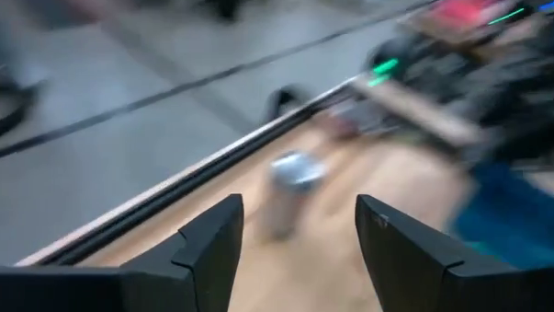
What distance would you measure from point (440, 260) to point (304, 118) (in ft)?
1.975

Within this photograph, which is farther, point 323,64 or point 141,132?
point 323,64

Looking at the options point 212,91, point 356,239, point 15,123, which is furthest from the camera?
point 212,91

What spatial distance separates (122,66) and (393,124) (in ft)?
7.412

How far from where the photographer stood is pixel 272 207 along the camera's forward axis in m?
0.390

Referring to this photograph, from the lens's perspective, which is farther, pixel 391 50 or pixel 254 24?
pixel 254 24

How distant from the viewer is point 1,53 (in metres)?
2.051

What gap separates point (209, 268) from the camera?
6.5 cm

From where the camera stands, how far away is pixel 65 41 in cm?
238.8

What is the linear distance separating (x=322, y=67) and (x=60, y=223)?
245.7 centimetres

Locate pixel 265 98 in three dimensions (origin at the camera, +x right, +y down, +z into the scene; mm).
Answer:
(-94, -455, 2349)

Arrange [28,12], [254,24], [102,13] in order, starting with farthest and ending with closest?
1. [254,24]
2. [102,13]
3. [28,12]

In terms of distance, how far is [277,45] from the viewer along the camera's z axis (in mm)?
3122

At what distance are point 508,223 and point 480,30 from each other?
140.3 cm

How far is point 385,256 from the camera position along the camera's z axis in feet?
0.274

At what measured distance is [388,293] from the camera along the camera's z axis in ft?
0.272

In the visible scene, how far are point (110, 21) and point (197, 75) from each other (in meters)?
1.200

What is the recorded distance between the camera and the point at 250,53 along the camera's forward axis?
112.81 inches

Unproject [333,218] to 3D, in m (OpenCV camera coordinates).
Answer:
(0.090, 0.101, 0.480)

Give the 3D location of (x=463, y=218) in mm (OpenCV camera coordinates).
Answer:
(298, 100, 472)

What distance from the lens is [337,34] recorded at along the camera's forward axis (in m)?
3.744

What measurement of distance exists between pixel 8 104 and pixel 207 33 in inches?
71.30

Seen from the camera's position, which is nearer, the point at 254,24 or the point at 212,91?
the point at 212,91
